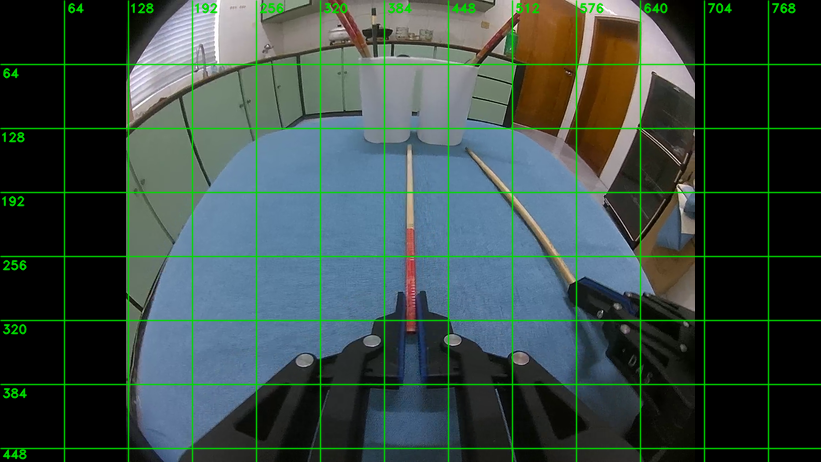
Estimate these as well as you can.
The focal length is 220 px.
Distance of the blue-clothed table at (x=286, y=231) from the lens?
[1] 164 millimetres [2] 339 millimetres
[1]

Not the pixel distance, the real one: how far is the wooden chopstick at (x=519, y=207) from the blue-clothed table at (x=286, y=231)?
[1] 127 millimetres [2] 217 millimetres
[2]

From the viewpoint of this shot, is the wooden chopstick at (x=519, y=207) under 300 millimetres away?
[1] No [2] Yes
[2]

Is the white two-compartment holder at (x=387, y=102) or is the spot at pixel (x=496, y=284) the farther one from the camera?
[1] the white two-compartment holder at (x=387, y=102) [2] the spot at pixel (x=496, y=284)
[1]

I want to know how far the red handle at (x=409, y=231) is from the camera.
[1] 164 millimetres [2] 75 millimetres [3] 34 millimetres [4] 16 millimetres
[1]

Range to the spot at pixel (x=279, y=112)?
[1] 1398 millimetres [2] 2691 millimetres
[1]

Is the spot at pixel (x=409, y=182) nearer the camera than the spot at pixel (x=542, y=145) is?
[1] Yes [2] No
[1]

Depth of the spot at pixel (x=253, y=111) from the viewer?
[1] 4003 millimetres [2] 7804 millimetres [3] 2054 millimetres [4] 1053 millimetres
[4]

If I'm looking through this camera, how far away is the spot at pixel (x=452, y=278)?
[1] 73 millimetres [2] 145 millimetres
[2]

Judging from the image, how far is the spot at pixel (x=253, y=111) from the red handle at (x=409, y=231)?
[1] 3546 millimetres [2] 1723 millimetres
[2]

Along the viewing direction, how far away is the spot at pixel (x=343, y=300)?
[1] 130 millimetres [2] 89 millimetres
[1]

